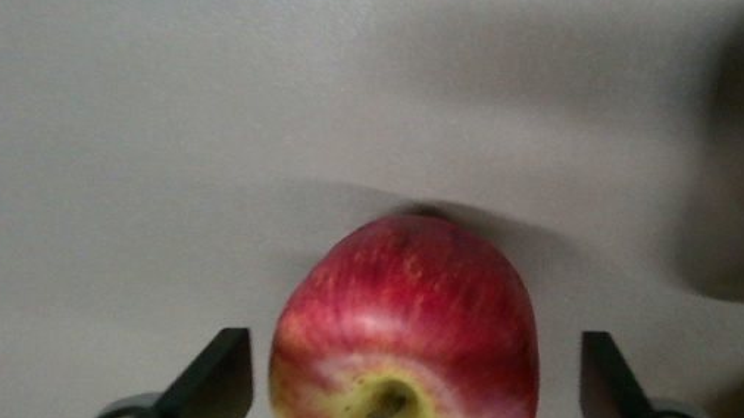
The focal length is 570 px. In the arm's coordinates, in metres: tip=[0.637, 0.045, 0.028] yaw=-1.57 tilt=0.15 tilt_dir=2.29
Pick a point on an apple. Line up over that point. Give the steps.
Apple: at (406, 346)
Going straight down, the gripper lands at: (415, 363)
Error right in the picture ~ 0.004 m
Error up in the picture ~ 0.024 m
Picture right, in the arm's axes = (cos(yaw), sin(yaw)) = (cos(-1.57), sin(-1.57)) = (0.001, -1.000)
Picture up, in the arm's axes = (-sin(yaw), cos(yaw)) = (1.000, 0.001)
Move = error right * picture right + error up * picture up = 0.004 * (0.001, -1.000) + 0.024 * (1.000, 0.001) = (0.024, -0.004) m
New position = tip + move = (0.637, 0.045) + (0.024, -0.004) = (0.661, 0.041) m
Distance to move = sqrt(0.024**2 + (-0.004)**2) = 0.024 m
Lined up before moving (within 0.02 m)? 0.024 >= 0.02, so no
